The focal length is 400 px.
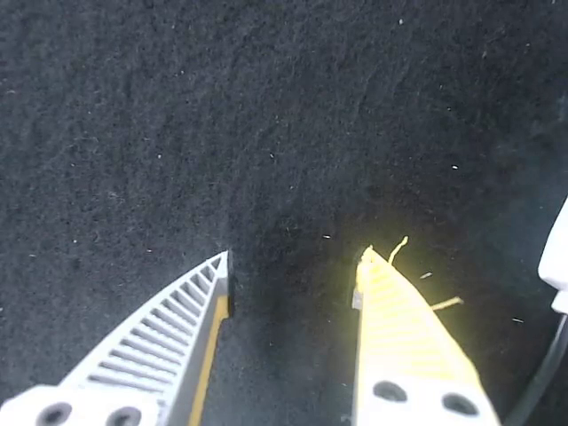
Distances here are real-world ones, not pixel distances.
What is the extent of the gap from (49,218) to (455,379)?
0.457 ft

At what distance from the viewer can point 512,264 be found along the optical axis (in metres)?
0.14

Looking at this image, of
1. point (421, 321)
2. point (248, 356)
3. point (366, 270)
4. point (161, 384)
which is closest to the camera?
point (161, 384)

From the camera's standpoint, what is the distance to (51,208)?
0.486 ft

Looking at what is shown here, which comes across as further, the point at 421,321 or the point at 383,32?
the point at 383,32

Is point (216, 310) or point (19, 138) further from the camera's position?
point (19, 138)

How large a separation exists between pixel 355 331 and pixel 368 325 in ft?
0.15

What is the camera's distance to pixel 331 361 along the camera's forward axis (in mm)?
143

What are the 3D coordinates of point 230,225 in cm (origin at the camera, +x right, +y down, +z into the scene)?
(-1.5, 0.7, 14.6)

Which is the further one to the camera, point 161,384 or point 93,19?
point 93,19

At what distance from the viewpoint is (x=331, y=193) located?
146 mm

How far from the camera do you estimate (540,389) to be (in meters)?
0.14

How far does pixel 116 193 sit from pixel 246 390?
85mm

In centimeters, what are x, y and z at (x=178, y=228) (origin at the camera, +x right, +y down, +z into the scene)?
(-3.4, 0.8, 14.6)

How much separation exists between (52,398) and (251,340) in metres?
0.09

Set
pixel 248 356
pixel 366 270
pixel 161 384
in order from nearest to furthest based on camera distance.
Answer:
1. pixel 161 384
2. pixel 366 270
3. pixel 248 356

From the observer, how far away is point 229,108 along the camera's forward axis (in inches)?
5.82

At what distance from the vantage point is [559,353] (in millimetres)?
143

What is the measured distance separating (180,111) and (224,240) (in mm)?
50

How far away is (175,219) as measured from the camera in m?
0.15

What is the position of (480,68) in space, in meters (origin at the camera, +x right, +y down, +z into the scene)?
(0.075, -0.050, 0.147)

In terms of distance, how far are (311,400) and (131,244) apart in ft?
0.28

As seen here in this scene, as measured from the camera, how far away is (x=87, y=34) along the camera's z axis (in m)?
0.15
